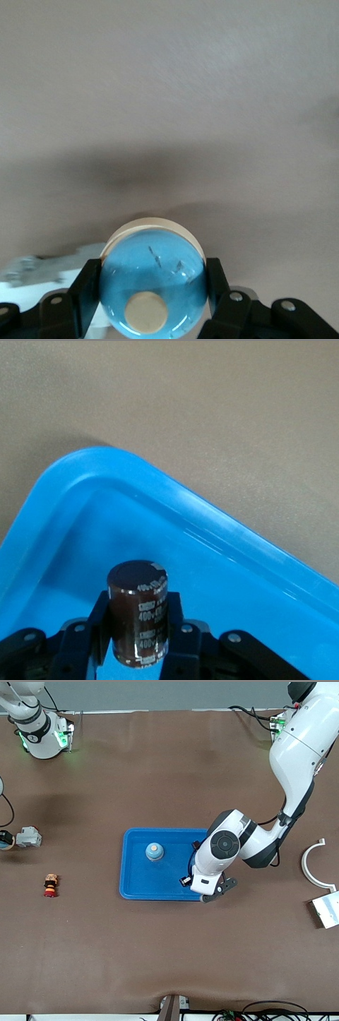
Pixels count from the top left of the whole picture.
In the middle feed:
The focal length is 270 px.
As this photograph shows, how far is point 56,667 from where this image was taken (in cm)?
8.4

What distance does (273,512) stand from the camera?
7.09 inches

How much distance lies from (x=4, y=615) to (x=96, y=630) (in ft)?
0.208

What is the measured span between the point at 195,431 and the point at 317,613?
0.524ft

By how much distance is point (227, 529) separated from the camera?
14.6 centimetres

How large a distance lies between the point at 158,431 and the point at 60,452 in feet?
0.186

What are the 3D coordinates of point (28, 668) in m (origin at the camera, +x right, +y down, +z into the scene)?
(-0.054, 0.060, 0.101)

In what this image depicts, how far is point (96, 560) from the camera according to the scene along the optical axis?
0.543 ft

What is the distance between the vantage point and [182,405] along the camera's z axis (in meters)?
0.155

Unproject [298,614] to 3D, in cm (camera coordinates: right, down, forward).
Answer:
(9.3, 7.6, 20.1)

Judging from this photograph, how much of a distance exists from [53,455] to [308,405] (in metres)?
0.152

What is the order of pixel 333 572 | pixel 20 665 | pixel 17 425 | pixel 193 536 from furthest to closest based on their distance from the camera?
1. pixel 333 572
2. pixel 193 536
3. pixel 17 425
4. pixel 20 665

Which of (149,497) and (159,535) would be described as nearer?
(149,497)

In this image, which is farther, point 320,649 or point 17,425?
point 320,649

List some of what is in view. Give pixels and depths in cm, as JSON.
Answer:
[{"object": "tray floor", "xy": [246, 580], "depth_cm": 18.7}, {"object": "dark brown electrolytic capacitor", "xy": [138, 598], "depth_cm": 12.2}]

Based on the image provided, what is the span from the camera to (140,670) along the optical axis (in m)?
0.190

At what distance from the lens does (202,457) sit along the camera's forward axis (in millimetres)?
164

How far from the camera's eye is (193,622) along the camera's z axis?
0.128m
